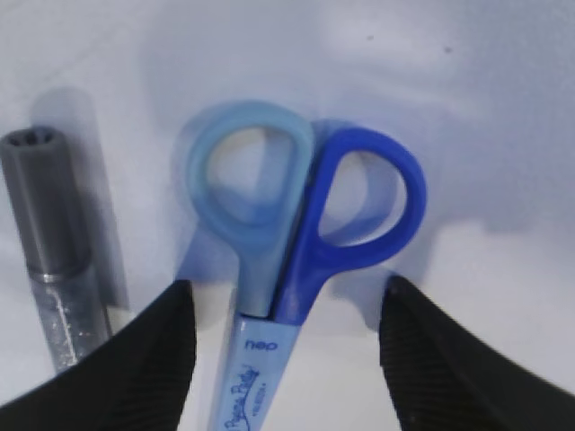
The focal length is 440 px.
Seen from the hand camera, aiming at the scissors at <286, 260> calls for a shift up.
